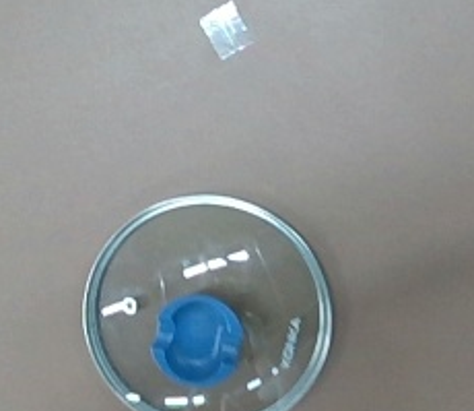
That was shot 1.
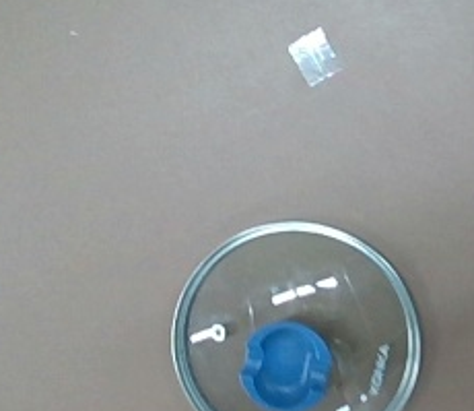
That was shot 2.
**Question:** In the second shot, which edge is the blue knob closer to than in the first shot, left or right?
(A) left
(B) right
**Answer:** B

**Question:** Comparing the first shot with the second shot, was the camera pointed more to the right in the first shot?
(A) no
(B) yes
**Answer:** B

